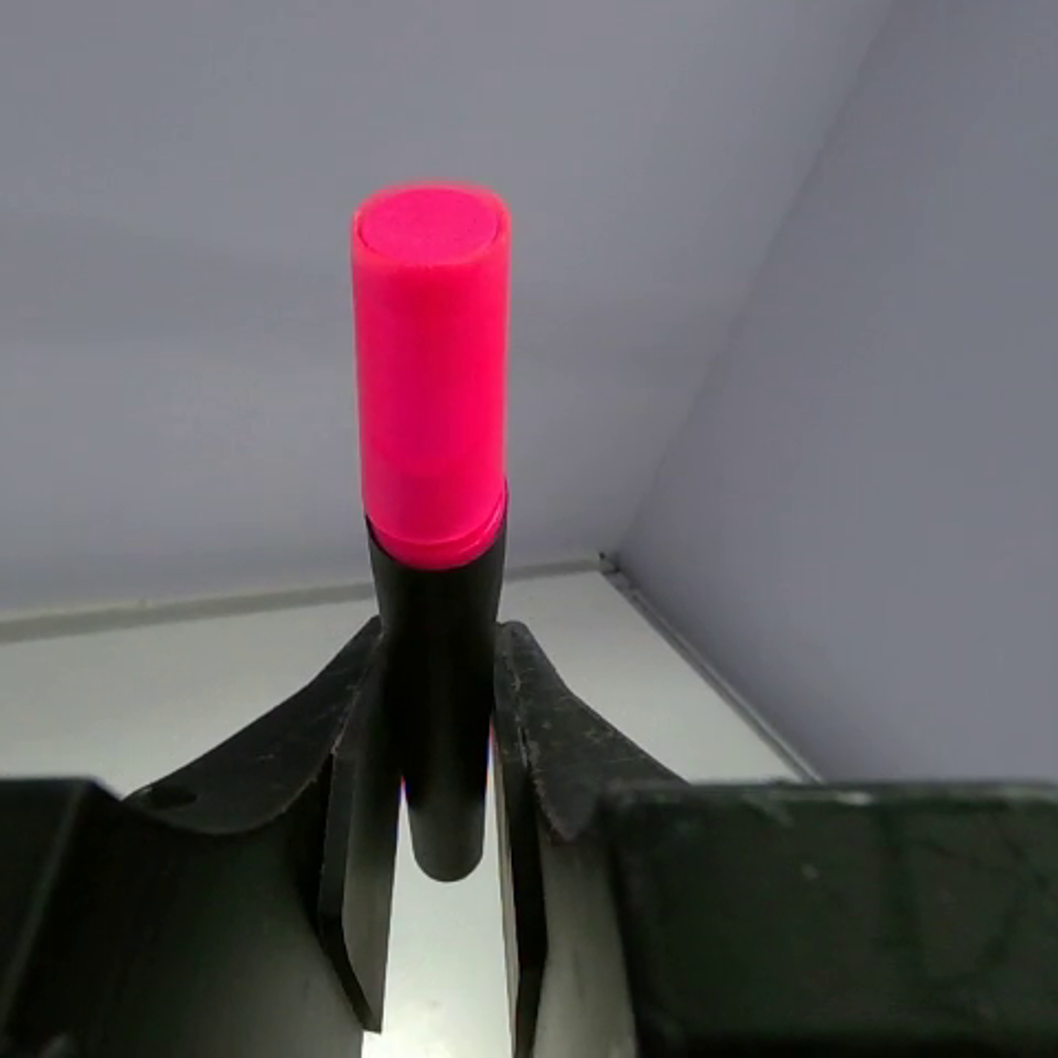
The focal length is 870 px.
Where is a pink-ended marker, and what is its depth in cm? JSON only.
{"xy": [428, 243], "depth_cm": 8.2}
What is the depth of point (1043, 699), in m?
0.676
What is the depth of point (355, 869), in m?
0.066
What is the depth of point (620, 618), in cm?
91.8
